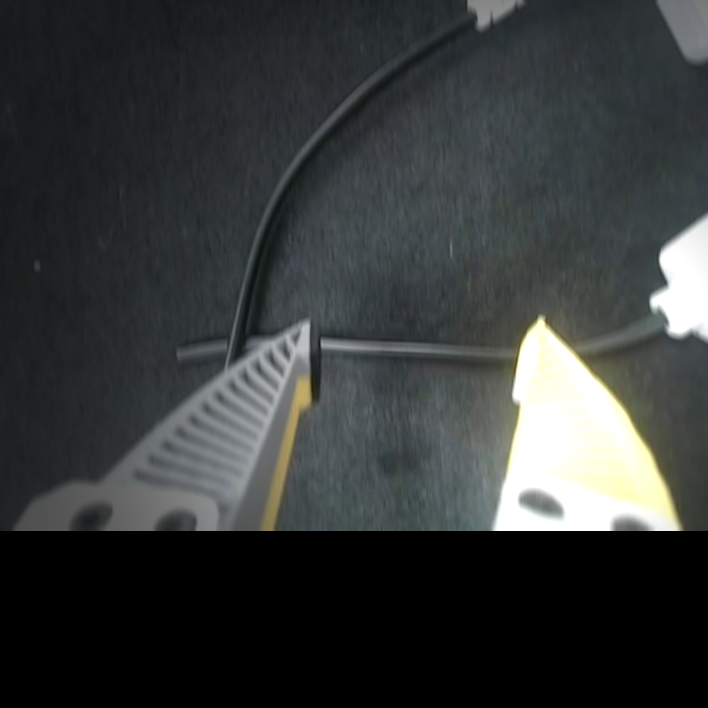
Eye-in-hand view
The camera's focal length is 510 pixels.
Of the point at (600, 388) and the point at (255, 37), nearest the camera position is the point at (600, 388).
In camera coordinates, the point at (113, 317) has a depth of 15.7 centimeters.
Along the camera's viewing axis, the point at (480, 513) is 14.7 centimeters out.
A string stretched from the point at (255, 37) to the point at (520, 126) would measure 8.1 centimeters.
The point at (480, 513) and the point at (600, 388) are 6.4 centimeters apart.
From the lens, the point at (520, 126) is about 14.4 centimeters away.
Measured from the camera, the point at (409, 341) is 14.8 centimeters away.
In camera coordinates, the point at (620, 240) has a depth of 14.2 centimeters.
